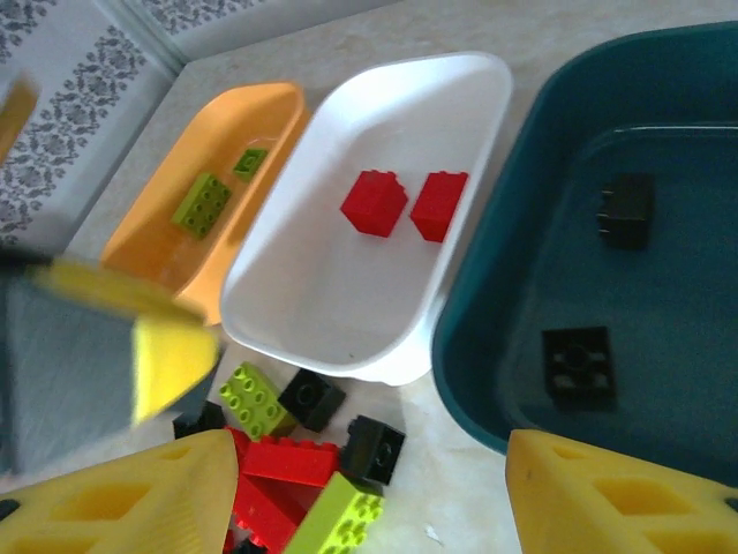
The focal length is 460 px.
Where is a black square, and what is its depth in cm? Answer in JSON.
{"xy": [311, 397], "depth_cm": 29.4}
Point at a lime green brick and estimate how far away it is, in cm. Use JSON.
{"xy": [249, 392], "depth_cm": 32.3}
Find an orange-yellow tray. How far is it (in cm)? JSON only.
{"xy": [257, 115], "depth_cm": 48.4}
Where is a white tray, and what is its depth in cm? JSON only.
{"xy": [324, 297], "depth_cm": 35.6}
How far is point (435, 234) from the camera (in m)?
0.32
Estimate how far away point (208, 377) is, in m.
0.18
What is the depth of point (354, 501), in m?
0.24
